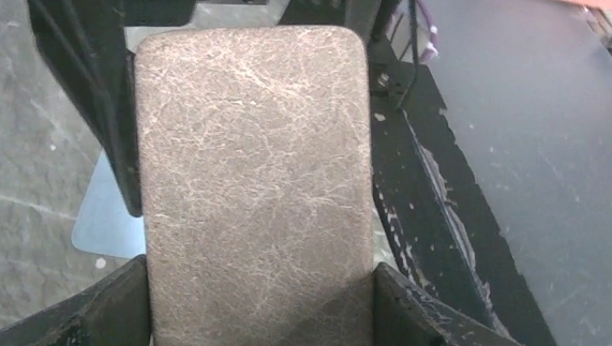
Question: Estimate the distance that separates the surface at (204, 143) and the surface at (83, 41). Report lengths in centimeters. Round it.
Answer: Around 4 cm.

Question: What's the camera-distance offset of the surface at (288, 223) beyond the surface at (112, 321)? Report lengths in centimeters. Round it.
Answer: Around 3 cm.

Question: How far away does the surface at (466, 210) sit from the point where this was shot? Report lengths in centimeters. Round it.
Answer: Around 43 cm.

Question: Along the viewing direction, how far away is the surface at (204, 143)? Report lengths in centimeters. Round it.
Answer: Around 13 cm.

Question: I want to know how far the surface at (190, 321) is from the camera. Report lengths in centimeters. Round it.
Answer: Around 13 cm.

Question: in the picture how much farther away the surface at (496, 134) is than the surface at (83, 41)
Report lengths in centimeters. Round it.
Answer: Around 39 cm.

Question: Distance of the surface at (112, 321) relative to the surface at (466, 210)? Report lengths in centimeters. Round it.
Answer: Around 39 cm.

